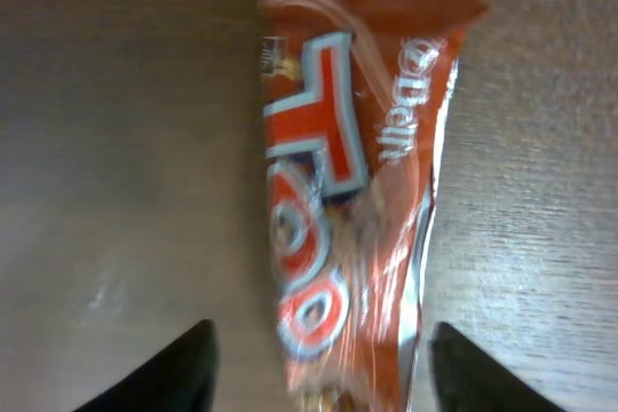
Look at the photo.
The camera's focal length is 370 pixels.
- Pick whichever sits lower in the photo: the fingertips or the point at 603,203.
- The fingertips.
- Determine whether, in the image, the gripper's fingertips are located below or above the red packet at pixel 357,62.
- Below.
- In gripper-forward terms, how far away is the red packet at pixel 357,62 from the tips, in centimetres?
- 1.8 centimetres.
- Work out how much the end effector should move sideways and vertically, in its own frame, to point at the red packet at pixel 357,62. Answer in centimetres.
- Right 0.8 centimetres / up 6.5 centimetres.
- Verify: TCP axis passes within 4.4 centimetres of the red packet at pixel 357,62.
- Nope.
